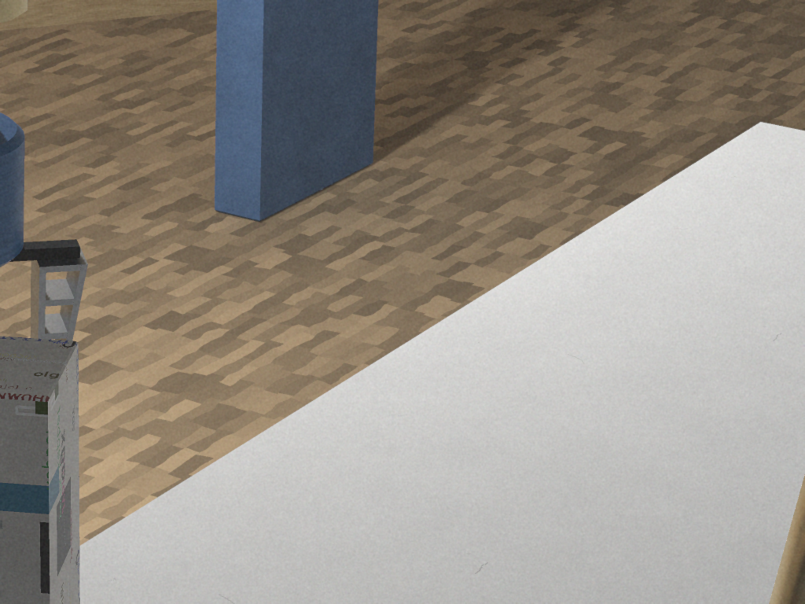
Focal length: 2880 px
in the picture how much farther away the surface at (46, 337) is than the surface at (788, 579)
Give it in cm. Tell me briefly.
Close to 40 cm.

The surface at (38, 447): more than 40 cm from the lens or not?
Yes.

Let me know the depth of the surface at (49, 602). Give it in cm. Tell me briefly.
Roughly 102 cm from the viewpoint.

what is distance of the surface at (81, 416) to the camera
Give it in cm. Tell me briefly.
Somewhere near 323 cm.

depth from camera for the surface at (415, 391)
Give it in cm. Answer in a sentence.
The camera is 174 cm from the surface at (415, 391).

